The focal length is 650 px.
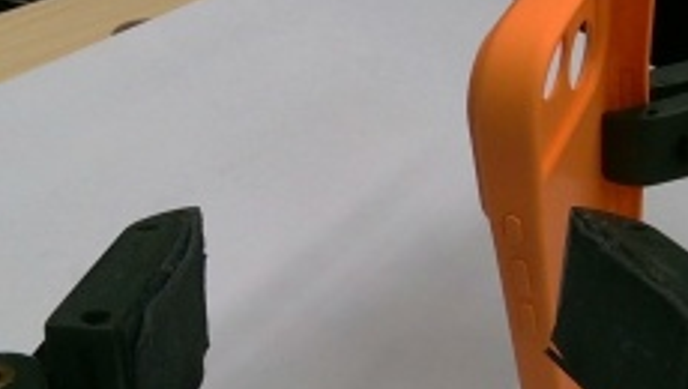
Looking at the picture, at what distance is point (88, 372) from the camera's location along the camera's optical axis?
71mm

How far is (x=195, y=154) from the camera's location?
0.357 metres

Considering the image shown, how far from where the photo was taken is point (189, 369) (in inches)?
3.60

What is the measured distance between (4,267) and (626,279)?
0.276 metres

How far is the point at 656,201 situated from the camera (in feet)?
1.275

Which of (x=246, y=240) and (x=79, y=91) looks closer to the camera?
(x=246, y=240)

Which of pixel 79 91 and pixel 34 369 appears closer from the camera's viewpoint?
pixel 34 369

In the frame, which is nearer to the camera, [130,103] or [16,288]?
[16,288]

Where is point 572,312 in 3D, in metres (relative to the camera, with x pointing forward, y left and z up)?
(0.097, -0.035, -0.018)

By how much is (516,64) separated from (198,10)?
38.7cm

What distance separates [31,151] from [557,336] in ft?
1.029

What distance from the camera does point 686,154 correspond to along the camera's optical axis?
0.173 m

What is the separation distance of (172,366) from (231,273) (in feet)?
0.724

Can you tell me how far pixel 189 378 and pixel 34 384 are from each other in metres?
0.027

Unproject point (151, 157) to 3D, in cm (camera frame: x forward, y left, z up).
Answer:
(35.1, 10.3, 1.9)

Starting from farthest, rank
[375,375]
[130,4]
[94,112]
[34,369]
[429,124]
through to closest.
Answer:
[130,4] > [429,124] > [94,112] > [375,375] > [34,369]

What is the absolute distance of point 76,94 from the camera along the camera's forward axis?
0.379m

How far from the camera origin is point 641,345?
0.264ft

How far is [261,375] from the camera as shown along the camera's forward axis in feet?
0.869

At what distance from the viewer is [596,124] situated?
17.8 cm

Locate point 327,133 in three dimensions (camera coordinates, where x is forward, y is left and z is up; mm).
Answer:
(388, 10, 35)

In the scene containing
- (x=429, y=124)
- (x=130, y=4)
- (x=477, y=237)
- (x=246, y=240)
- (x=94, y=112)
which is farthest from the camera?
(x=130, y=4)
